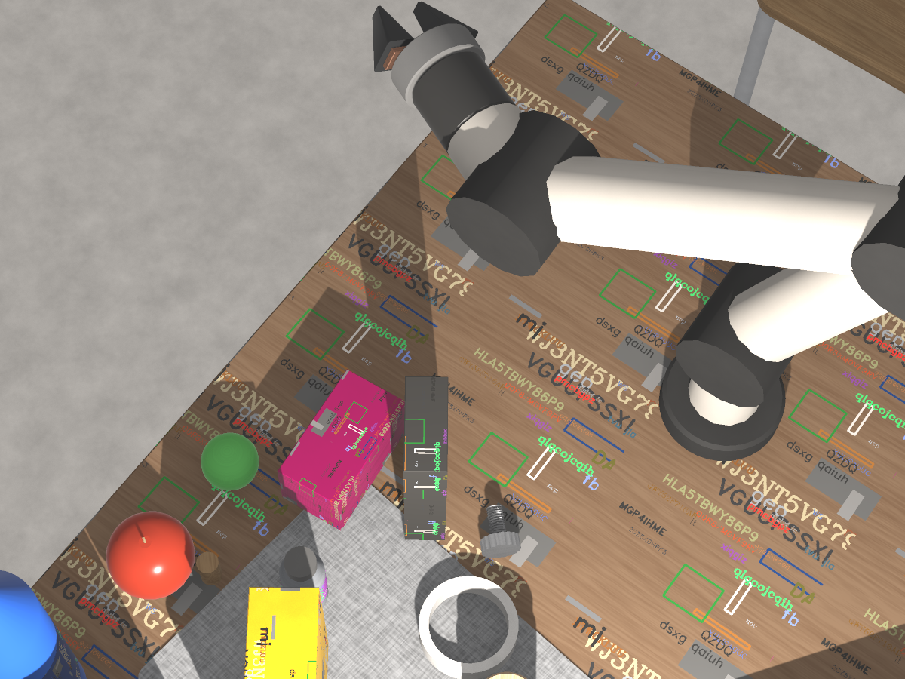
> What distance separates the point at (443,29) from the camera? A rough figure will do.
1.5 metres
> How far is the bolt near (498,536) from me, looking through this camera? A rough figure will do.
1.7 metres
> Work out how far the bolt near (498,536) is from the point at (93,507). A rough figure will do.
1.2 metres
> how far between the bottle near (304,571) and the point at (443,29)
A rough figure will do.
0.5 metres
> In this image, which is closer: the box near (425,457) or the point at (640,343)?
the box near (425,457)
